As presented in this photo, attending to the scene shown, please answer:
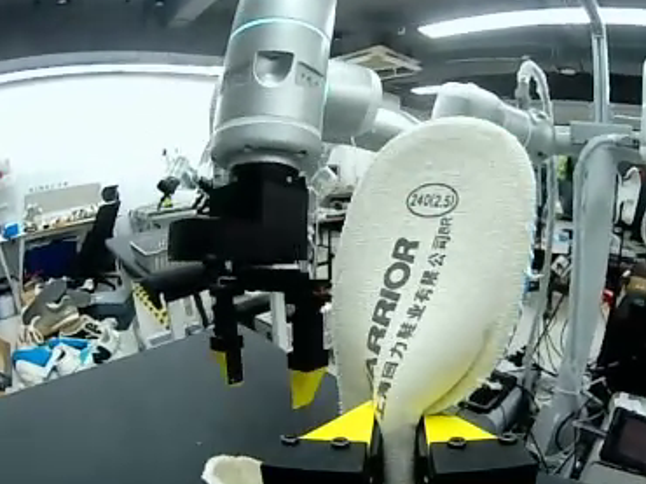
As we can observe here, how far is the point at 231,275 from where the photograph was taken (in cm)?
28.6

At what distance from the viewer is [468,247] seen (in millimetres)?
111

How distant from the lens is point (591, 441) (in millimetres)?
836

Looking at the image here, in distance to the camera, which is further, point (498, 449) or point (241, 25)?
point (241, 25)

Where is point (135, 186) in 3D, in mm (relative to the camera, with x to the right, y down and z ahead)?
(-2427, -733, 4262)

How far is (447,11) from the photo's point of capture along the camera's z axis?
3.91 meters

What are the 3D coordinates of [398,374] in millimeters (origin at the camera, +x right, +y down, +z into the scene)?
(23, 42, 109)

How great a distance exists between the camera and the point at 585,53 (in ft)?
11.80

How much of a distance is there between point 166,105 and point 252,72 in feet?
16.01

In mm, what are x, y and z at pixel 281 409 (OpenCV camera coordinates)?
(-67, 237, 492)

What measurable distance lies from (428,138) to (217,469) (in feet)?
0.91

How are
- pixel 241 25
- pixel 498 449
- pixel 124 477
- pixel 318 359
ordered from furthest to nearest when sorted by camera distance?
pixel 124 477
pixel 241 25
pixel 318 359
pixel 498 449

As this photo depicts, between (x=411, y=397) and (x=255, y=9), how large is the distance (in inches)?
13.02

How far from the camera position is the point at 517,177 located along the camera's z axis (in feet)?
0.35

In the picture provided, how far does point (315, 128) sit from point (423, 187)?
192mm

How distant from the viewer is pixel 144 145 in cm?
427.9

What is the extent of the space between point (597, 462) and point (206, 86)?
5423mm

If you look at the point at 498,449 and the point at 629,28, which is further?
the point at 629,28

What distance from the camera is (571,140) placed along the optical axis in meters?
0.82

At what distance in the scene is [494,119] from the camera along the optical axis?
0.64 m

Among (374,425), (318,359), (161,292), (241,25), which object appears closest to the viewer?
(374,425)

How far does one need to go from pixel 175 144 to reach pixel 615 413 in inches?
198.89

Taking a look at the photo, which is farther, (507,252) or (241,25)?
(241,25)
